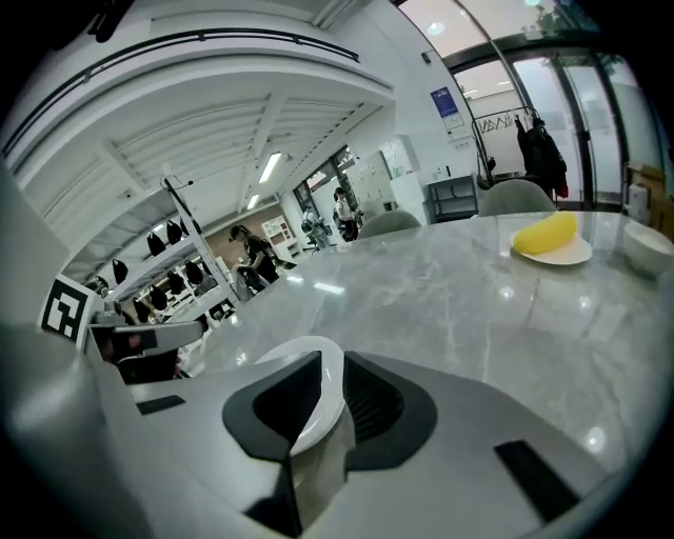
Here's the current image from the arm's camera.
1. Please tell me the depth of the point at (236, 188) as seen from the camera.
It's 3.555 m away.
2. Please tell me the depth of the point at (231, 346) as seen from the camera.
It's 0.317 m away.
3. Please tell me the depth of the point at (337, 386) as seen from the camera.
It's 0.144 m away.
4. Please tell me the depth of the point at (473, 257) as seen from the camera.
It's 0.232 m away.
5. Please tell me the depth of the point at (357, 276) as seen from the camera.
It's 0.369 m away.
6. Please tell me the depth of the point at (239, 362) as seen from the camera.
It's 0.254 m away.
